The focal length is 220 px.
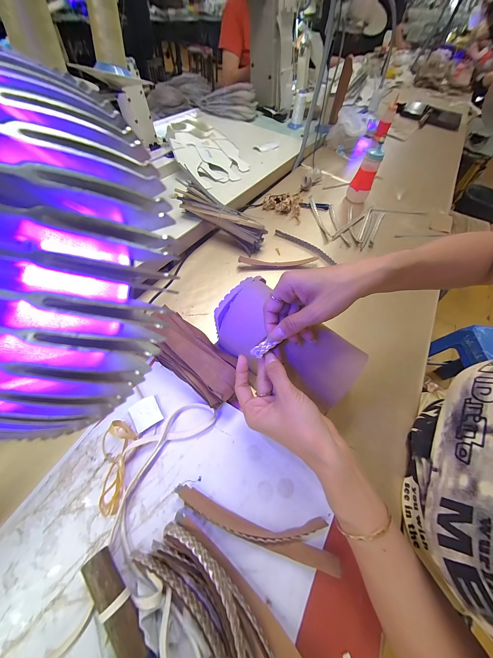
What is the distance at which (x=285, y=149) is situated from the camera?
82.0 centimetres

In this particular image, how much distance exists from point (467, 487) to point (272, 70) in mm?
1377

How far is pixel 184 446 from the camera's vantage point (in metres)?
0.307

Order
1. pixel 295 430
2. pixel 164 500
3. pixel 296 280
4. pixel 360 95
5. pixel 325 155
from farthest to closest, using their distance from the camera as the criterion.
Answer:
1. pixel 360 95
2. pixel 325 155
3. pixel 164 500
4. pixel 296 280
5. pixel 295 430

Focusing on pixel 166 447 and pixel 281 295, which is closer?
pixel 281 295

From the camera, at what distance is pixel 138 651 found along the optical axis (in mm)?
197

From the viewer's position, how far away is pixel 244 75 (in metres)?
1.195

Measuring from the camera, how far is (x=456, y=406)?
0.711 ft

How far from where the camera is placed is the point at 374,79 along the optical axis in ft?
3.888

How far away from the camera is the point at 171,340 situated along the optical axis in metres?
0.336

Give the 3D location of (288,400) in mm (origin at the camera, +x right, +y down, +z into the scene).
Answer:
(42, 70, 220)

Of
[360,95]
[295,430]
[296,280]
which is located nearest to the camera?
[295,430]

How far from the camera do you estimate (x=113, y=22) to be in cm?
34.0

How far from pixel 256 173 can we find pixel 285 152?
23.2 cm

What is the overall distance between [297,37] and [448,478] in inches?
64.55

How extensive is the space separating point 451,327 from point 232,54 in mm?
1879

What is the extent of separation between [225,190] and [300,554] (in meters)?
0.746

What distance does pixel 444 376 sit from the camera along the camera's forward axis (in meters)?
1.169

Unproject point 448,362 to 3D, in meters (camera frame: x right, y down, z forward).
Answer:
(0.994, 0.165, 1.104)

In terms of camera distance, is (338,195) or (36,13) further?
(338,195)

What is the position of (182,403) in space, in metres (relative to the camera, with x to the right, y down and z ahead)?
(-0.096, 0.111, 0.335)

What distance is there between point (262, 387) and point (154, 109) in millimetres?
1391

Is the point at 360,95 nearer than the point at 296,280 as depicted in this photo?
No
